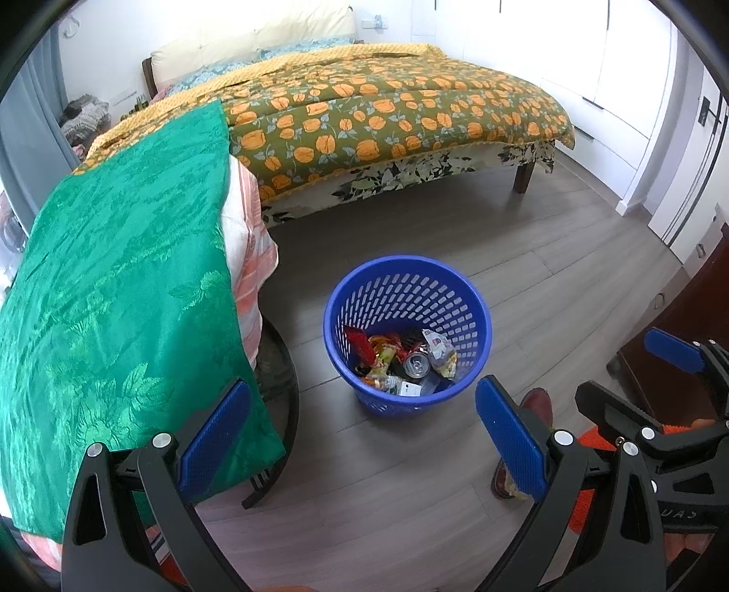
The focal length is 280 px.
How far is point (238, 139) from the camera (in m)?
0.450
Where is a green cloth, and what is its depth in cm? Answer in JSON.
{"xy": [125, 270], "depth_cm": 18.8}
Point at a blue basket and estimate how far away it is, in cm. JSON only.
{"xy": [401, 293], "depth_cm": 53.4}
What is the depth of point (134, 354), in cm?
14.1
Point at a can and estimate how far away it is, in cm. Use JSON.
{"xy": [416, 364], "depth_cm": 54.4}
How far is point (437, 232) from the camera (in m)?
0.867
